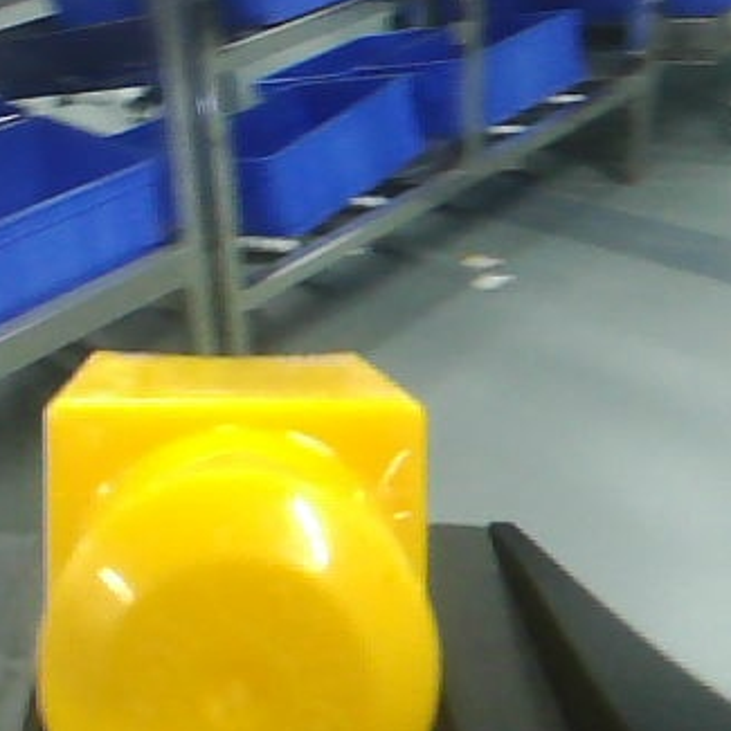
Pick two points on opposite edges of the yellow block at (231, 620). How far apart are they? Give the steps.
Physical span ≈ 2.8 cm
Edge pixels: (46, 620), (430, 620)
Span in pixels = 430 - 46 = 384 px
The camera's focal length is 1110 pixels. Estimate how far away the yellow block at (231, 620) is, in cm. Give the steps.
Depth = focal length · physical span / span in pixels = 1110 · 2.8 / 384 = 8.1 cm
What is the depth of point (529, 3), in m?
2.85
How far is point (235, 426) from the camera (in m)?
0.09
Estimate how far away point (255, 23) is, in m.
1.70
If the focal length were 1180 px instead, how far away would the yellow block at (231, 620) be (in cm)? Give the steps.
Depth = focal length · physical span / span in pixels = 1180 · 2.8 / 384 = 8.6 cm
